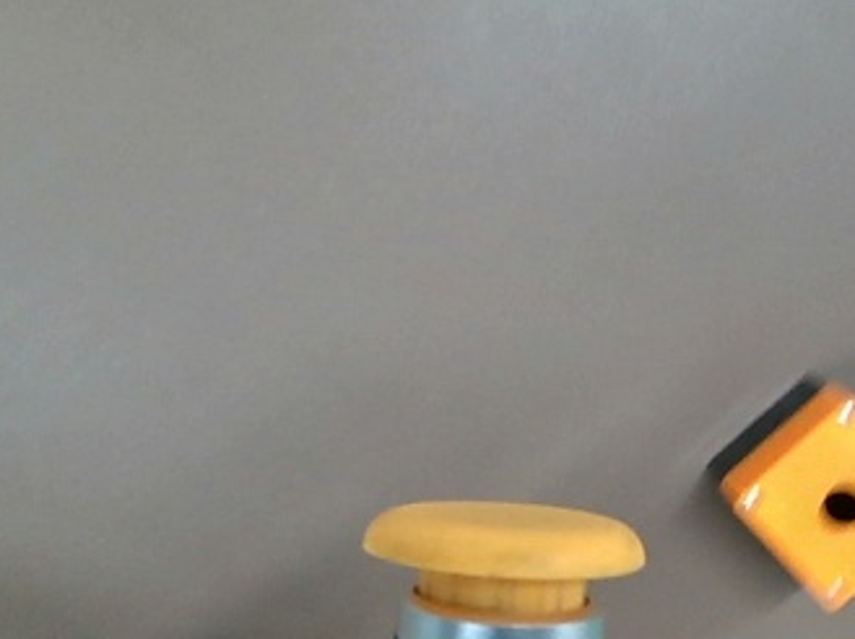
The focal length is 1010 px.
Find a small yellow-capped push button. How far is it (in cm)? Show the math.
Location: (521, 562)
Opposite edges: (393, 561), (643, 561)
Span in pixels = 643 − 393 = 250 px
Physical span ≈ 3.4 cm
Distance = focal length × physical span / span in pixels = 1010 × 3.4 / 250 = 13.7 cm
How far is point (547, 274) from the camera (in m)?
0.505
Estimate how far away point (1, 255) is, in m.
0.484
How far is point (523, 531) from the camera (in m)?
0.132
